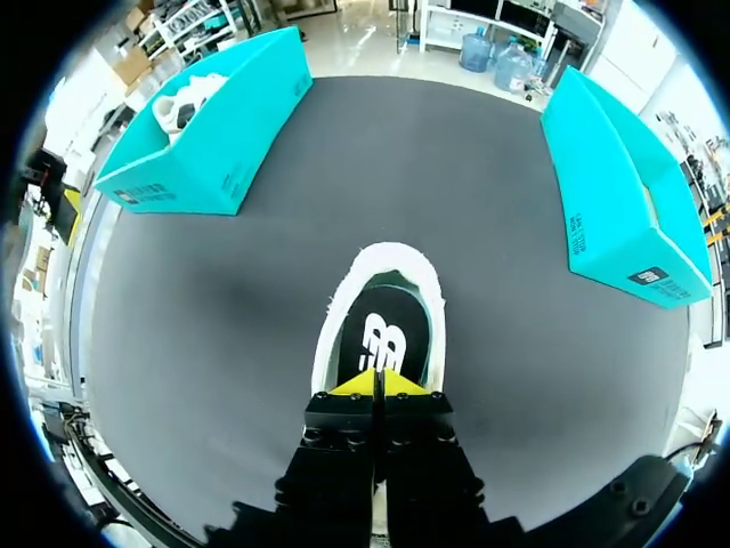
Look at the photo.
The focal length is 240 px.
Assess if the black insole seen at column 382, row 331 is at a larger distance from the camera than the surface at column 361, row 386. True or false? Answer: True.
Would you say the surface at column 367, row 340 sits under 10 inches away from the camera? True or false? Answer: True.
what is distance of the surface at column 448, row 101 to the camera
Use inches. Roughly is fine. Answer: 12 inches.
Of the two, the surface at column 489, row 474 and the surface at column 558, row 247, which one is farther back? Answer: The surface at column 558, row 247.
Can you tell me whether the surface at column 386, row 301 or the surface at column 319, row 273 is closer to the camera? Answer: The surface at column 386, row 301.
